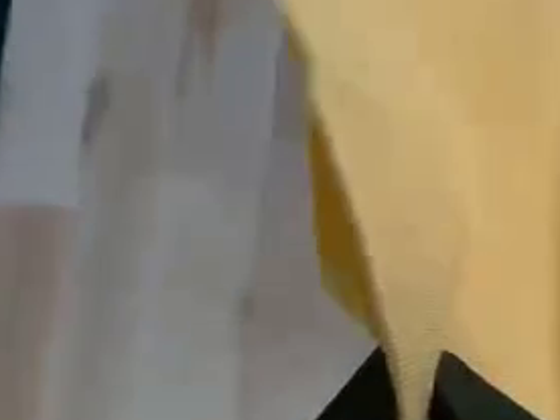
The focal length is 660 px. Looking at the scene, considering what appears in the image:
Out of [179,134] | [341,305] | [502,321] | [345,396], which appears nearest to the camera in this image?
[345,396]

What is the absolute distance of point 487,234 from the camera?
16.4cm

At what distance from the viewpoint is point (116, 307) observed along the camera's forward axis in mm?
274

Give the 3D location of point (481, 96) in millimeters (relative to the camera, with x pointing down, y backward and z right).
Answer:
(-31, -176, 55)

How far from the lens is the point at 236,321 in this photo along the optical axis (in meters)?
0.249

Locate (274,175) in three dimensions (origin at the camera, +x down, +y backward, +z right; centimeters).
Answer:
(-1.3, -25.4, -0.1)

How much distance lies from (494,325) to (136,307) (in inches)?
6.15

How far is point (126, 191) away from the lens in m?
0.283

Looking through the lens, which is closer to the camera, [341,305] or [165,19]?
[341,305]

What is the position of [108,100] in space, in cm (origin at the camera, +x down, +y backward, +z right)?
(-4.7, -29.9, -7.3)

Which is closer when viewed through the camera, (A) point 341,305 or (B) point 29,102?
(A) point 341,305

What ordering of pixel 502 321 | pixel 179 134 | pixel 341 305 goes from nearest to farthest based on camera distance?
pixel 502 321 → pixel 341 305 → pixel 179 134

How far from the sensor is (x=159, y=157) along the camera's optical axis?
0.918ft

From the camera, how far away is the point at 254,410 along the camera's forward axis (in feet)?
0.781

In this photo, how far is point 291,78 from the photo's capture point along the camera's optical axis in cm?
26.1

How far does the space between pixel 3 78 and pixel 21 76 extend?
0.011 meters

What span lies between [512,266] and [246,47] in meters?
0.150

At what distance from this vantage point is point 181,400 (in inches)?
9.93

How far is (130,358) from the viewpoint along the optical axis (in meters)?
0.266

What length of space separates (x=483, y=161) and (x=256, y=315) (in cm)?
11.1

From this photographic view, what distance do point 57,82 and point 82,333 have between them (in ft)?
0.379

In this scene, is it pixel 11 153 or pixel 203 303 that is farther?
pixel 11 153

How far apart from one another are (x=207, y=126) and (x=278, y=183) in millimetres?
41
